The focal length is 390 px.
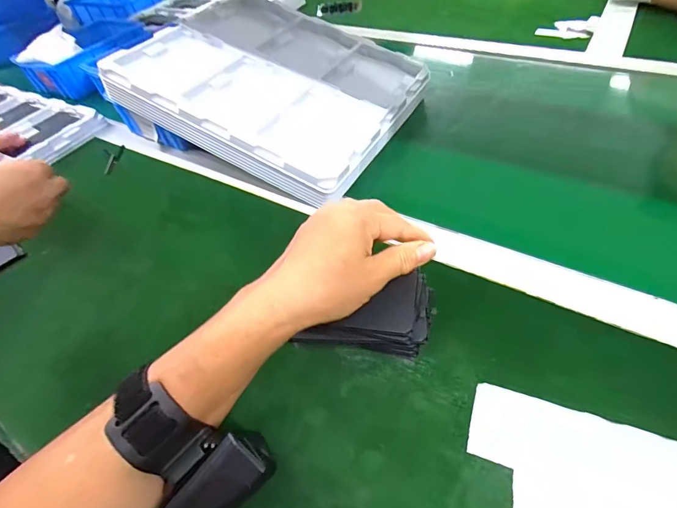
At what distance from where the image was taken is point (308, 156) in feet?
1.358

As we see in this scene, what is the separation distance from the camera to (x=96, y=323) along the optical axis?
1.166 ft

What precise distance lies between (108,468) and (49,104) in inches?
25.47

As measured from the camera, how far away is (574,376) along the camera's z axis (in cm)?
27.9

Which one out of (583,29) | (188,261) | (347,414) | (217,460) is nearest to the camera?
(217,460)

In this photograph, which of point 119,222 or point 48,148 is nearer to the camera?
point 119,222

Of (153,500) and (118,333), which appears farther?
(118,333)

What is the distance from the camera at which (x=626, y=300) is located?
0.308m

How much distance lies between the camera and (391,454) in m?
0.257

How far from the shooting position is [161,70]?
47.3 centimetres

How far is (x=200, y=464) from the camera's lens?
0.740 ft

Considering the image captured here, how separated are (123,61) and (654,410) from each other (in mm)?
619

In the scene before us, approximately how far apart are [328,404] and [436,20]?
2.602 ft

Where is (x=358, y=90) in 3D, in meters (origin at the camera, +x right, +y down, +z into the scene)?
(0.027, -0.209, 0.493)

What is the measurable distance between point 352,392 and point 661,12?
2.742 ft

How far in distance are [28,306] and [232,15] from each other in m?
0.450

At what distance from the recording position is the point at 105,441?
0.216 meters

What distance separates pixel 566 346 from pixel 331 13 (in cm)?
81.1

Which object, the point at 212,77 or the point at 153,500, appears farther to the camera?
the point at 212,77

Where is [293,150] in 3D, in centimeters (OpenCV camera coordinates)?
(-4.8, -11.0, 41.6)

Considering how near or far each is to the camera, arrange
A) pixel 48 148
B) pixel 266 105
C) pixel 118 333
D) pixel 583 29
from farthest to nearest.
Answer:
pixel 583 29 → pixel 48 148 → pixel 266 105 → pixel 118 333

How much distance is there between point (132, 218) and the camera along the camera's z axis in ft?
1.512

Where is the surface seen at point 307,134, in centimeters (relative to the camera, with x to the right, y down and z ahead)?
(-3.4, -13.2, 43.0)
